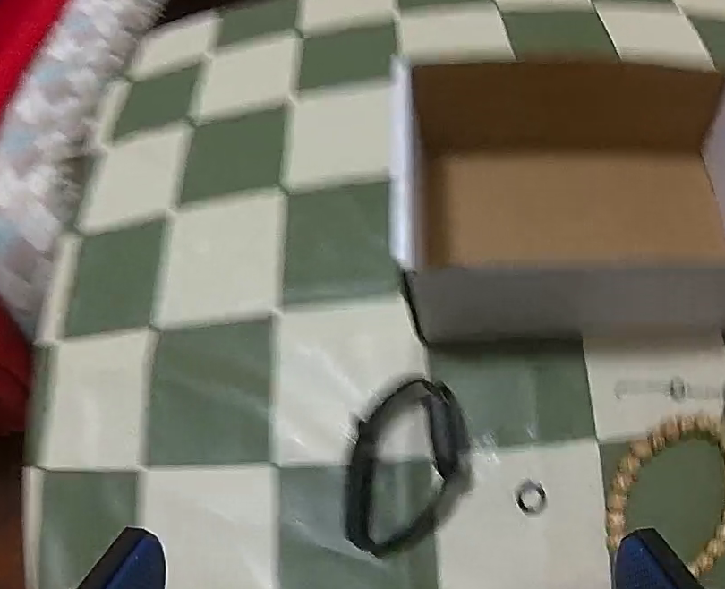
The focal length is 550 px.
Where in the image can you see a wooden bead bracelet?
[678, 472]

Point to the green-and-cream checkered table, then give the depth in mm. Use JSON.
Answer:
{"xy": [240, 320], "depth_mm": 292}

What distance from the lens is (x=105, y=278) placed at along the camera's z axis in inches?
12.88

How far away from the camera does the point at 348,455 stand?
23.4 centimetres

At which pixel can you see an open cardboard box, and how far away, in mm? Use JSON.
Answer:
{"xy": [580, 203], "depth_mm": 283}

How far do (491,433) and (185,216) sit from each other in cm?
22.6

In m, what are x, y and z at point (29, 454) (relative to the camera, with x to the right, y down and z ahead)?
(-0.207, 0.091, 0.283)

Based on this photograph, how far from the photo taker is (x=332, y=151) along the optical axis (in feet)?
1.09

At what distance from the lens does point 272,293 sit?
0.30 meters

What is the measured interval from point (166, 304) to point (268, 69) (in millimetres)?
196

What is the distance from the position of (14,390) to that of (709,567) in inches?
22.92

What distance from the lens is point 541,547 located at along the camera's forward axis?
21.2 centimetres

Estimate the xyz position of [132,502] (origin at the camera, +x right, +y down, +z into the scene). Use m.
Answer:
(-0.123, 0.106, 0.257)

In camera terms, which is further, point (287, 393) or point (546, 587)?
point (287, 393)

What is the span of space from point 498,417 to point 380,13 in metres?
0.32

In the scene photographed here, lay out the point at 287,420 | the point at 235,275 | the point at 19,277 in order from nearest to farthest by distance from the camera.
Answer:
the point at 287,420
the point at 235,275
the point at 19,277

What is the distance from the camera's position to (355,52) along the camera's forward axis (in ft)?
1.23

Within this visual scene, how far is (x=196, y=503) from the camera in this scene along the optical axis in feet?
0.82

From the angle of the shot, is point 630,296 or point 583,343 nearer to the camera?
point 630,296

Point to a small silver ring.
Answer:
(531, 499)

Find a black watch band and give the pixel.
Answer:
(405, 467)

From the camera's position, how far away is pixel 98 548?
24.8cm
